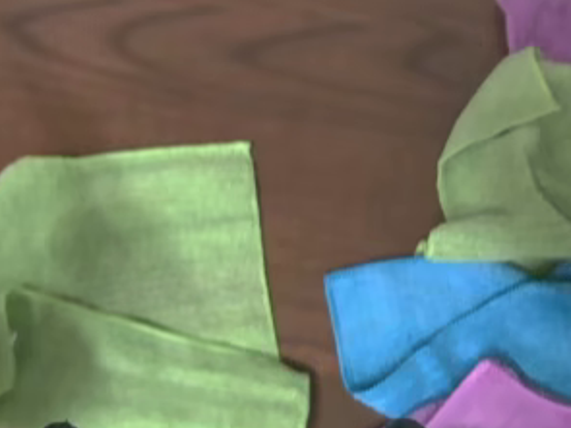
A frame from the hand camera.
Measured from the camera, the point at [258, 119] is 49.4cm away.
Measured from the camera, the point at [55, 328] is 43.1cm away.
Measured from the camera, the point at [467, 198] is 45.0cm away.
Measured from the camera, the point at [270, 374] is 42.6cm away.
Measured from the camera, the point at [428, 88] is 50.8cm away.
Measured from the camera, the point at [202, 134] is 48.8cm away.
